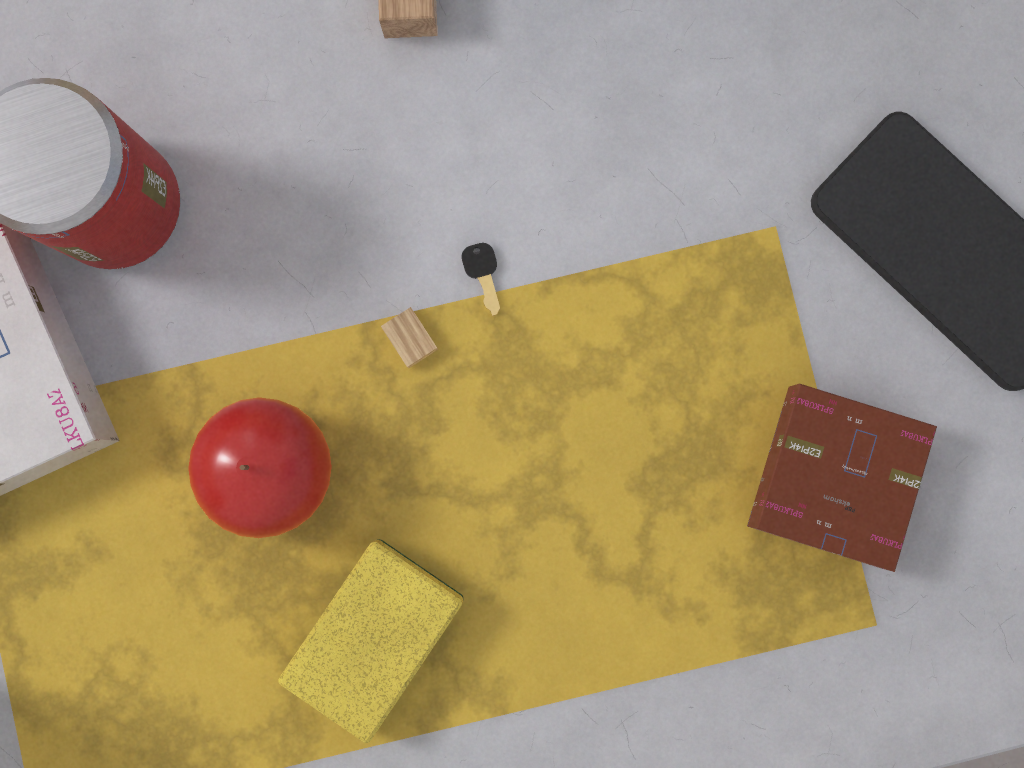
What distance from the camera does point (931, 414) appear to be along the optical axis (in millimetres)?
676

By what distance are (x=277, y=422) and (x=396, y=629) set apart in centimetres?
12.4

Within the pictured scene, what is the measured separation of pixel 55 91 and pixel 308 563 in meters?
0.271

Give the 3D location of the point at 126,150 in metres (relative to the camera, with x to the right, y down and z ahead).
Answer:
(-0.182, -0.110, 0.586)

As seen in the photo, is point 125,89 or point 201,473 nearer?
point 201,473

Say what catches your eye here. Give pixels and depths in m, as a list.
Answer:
- box [842,476]: 0.645 m
- sponge [371,640]: 0.640 m

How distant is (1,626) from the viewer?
66.7 cm

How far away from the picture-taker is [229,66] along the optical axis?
0.689 metres

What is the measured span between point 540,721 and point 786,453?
19.4 cm

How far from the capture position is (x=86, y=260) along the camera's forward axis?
650mm

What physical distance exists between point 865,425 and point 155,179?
0.387 meters

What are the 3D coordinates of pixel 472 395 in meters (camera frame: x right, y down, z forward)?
(-0.022, 0.006, 0.676)

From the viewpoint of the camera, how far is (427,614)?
2.102 feet

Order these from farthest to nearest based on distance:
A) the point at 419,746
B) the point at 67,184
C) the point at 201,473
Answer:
the point at 419,746, the point at 201,473, the point at 67,184

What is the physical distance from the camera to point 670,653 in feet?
2.185

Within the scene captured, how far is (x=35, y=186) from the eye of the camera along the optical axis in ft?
1.881

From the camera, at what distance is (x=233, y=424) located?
61.4 cm

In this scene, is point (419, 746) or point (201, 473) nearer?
point (201, 473)
